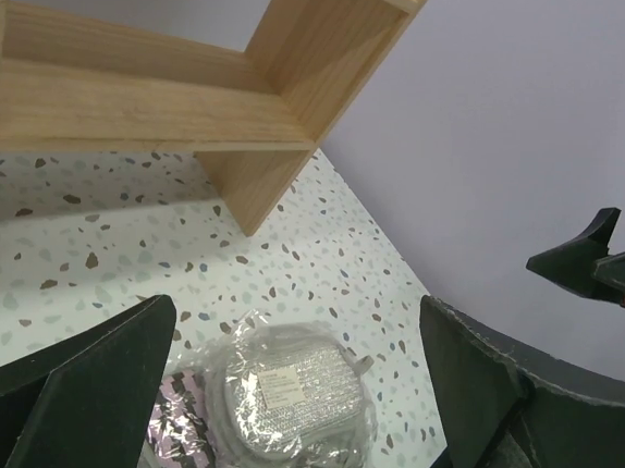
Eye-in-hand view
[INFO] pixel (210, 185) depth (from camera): 741 mm
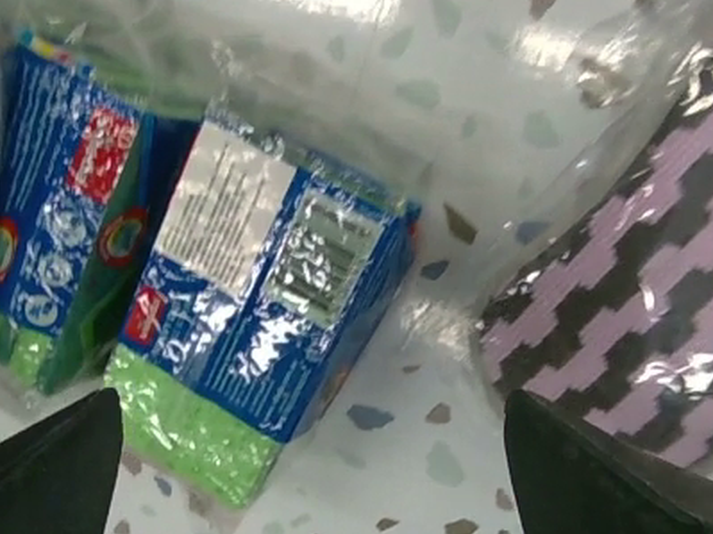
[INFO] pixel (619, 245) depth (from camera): 210 mm
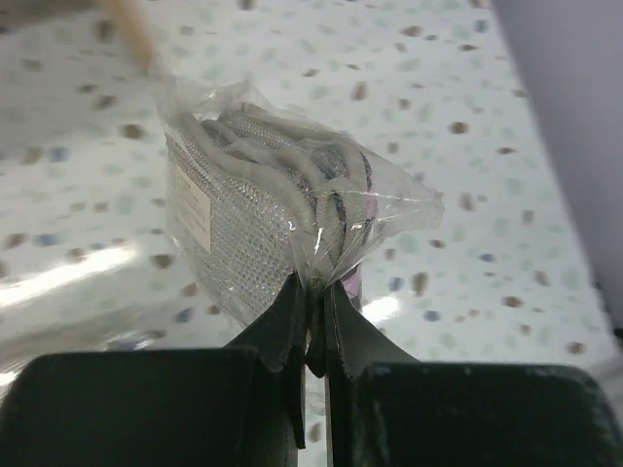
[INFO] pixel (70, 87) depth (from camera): 358 mm
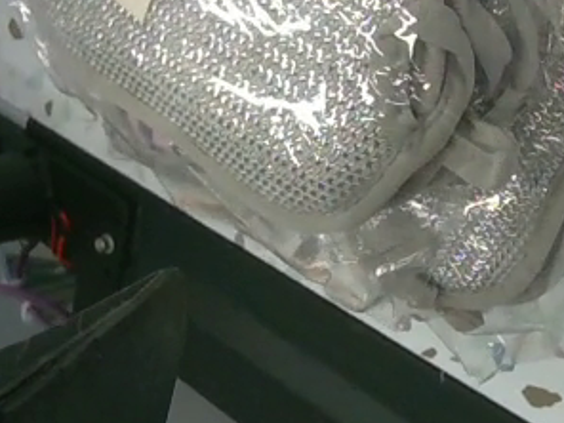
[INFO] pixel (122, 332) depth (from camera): 123 mm
